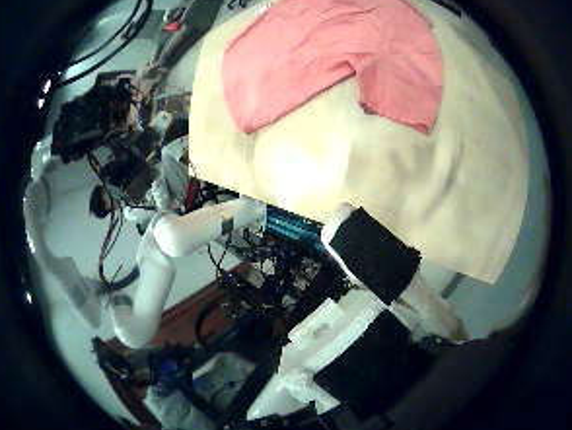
What depth would a depth sensor at the camera report for the point at (181, 263), in m? Number only. -> 1.588
Which has more distance from the camera: the point at (207, 267) or the point at (285, 133)? -> point at (207, 267)
is the point at (205, 292) closer than 0.7 m to the camera -> nope
In terms of distance from the camera, by what margin does the point at (329, 261) exceed the point at (355, 170), in m? Number only. -> 0.156
How far away from the viewer does the point at (281, 160) sit, in m? Number only. -> 0.355
